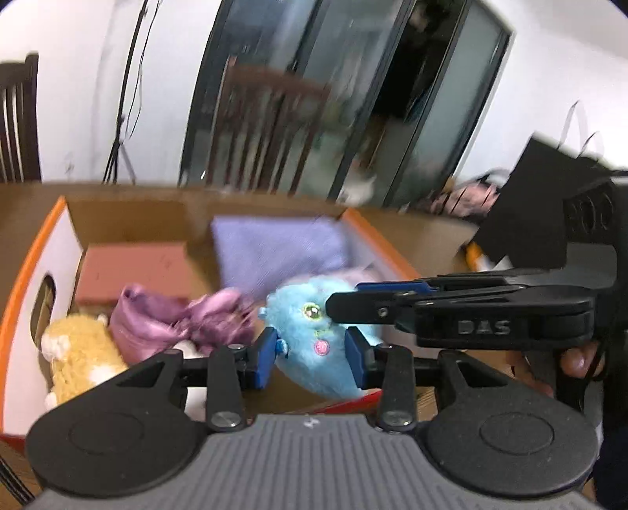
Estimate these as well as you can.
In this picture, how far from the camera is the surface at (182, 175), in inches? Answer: 65.0in
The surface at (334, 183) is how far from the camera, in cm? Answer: 215.7cm
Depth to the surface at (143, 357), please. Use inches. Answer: 5.9in
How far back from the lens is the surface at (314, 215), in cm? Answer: 34.4cm
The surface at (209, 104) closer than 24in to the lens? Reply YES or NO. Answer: NO
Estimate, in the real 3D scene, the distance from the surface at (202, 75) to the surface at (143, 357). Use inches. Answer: 67.3in
